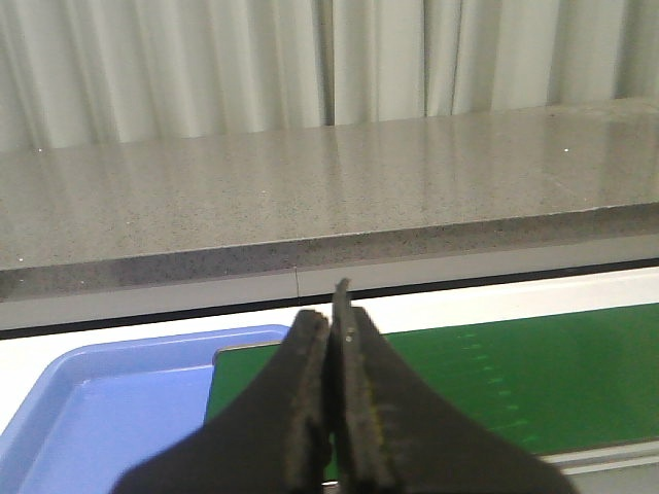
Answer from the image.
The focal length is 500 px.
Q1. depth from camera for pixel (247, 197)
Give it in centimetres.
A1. About 78.1 centimetres.

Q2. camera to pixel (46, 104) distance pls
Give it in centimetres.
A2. About 112.4 centimetres.

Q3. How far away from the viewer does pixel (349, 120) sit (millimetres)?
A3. About 1268 millimetres.

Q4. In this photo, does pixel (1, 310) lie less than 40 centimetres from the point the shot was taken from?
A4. No.

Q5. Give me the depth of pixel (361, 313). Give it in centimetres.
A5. About 11.2 centimetres.

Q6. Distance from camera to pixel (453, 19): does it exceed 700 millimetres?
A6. Yes.

